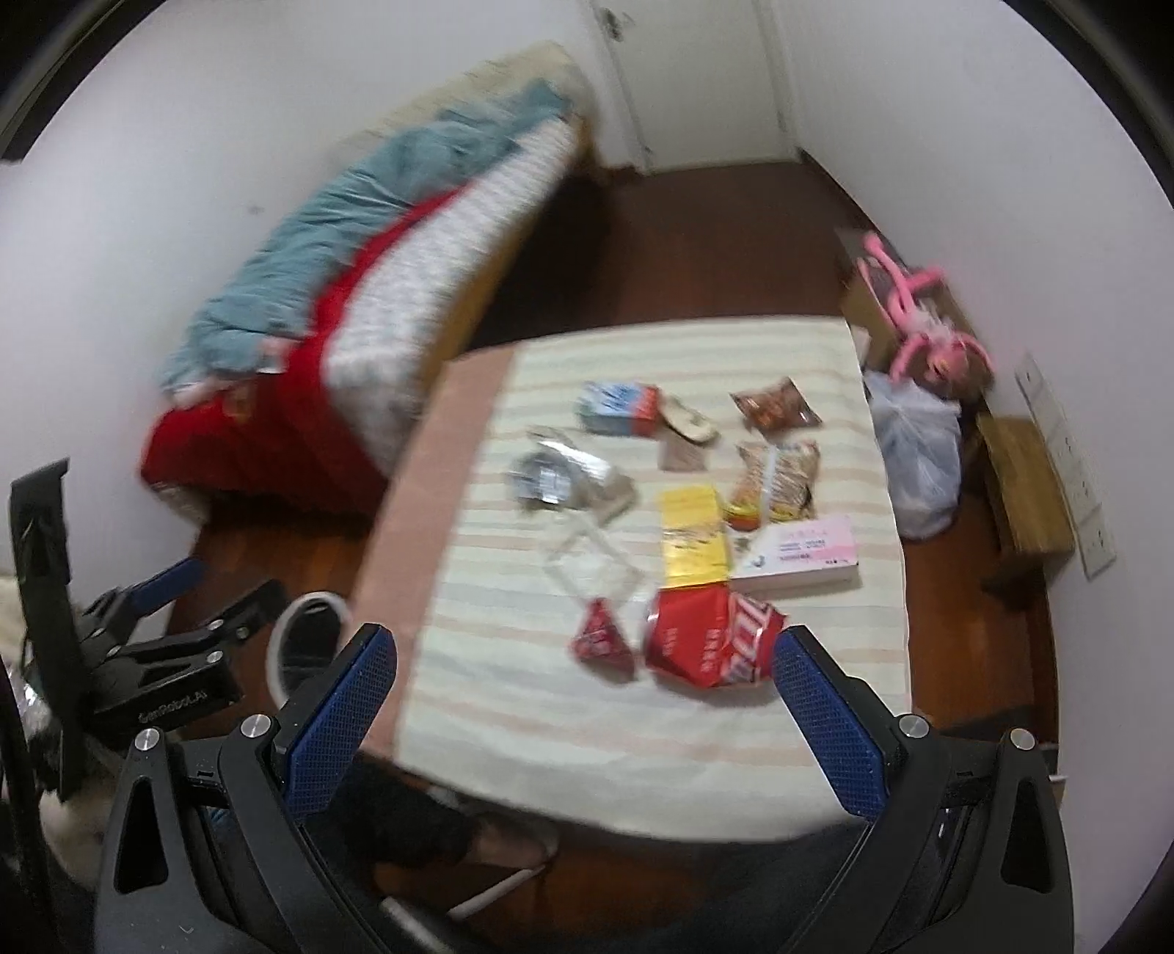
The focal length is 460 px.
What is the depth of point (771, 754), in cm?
29.2
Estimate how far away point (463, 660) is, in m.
0.412
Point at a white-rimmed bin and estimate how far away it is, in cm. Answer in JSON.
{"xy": [307, 646], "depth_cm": 76.9}
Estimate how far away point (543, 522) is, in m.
0.470
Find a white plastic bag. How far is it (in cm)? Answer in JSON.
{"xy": [921, 456], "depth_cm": 69.6}
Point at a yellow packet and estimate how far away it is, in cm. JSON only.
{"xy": [693, 540], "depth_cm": 39.6}
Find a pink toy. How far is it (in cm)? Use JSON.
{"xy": [924, 323], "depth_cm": 72.3}
